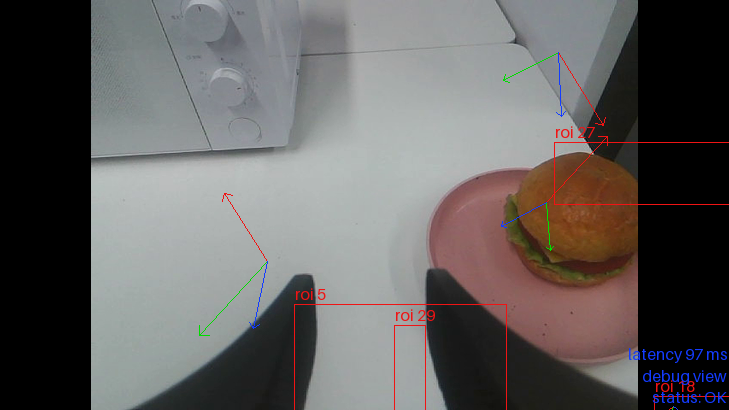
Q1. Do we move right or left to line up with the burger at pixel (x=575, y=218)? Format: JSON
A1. {"answer": "right"}

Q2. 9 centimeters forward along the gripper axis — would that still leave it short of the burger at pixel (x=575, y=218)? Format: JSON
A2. {"answer": true}

